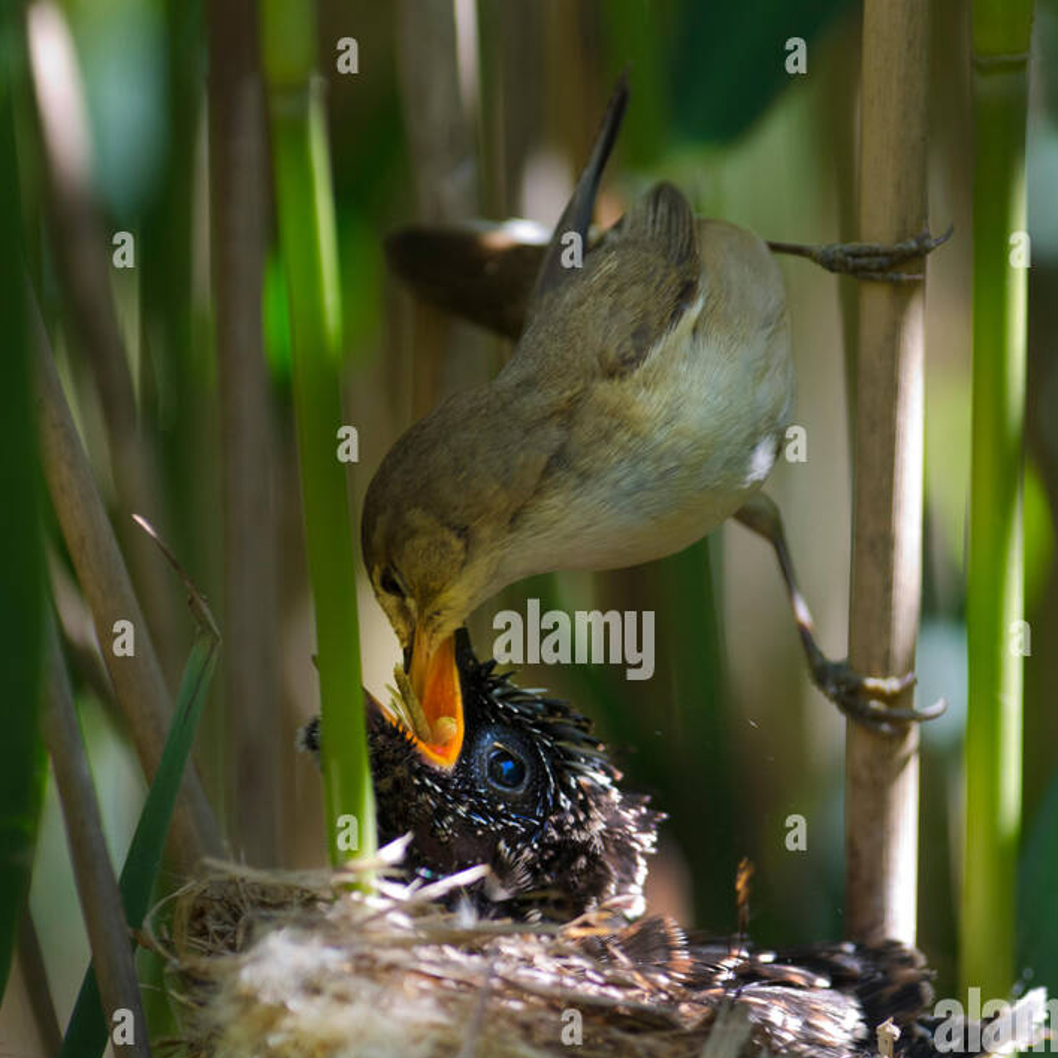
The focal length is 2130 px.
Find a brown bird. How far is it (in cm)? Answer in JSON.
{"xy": [607, 432], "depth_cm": 27.4}
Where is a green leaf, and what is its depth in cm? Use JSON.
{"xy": [87, 1000], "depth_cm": 21.1}
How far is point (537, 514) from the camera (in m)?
0.273
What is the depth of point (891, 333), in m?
0.241
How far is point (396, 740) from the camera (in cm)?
26.8
